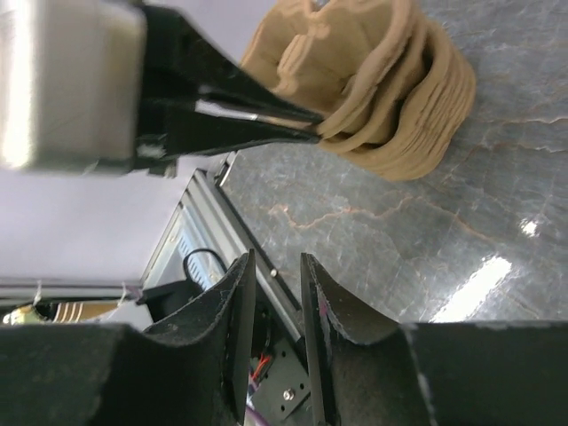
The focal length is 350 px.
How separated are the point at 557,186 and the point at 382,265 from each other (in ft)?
0.49

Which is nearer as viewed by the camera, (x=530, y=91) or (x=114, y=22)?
(x=114, y=22)

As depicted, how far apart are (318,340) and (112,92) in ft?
0.26

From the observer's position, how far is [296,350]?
388 mm

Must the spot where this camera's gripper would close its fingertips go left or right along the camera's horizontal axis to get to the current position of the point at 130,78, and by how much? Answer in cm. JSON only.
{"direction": "left", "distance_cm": 3.6}

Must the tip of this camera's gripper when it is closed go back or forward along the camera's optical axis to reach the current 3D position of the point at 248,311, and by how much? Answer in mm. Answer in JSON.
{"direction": "back", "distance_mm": 32}

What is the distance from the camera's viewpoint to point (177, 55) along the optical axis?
12.9cm

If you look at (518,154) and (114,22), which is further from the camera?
(518,154)

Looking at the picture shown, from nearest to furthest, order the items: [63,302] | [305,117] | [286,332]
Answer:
[305,117] → [286,332] → [63,302]

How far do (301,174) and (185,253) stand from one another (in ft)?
0.93

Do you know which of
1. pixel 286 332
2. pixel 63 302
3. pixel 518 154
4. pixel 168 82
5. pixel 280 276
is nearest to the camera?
pixel 168 82

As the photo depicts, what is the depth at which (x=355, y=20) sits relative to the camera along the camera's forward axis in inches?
9.48

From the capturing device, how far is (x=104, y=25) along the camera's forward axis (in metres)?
0.08

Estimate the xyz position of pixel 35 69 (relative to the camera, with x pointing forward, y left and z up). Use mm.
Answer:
(69, 50, 29)

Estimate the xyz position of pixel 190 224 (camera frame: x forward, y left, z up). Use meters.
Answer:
(0.607, 0.161, -0.018)

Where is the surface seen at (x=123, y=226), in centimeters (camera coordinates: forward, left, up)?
(62.3, 28.6, -2.3)

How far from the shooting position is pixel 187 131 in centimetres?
14.6

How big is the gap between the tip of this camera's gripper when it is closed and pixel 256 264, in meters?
0.32

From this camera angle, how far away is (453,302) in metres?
0.28

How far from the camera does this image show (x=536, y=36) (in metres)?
0.27

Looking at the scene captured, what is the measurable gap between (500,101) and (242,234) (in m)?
0.34

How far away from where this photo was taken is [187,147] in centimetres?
14.8

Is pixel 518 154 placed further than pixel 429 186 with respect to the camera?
No

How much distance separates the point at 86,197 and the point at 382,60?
1.712 feet

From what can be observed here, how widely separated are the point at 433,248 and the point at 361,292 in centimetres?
8.3

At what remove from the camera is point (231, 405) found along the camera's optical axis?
0.272 feet

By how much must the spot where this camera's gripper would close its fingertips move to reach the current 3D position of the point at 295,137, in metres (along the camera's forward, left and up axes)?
(0.056, -0.009, 0.066)
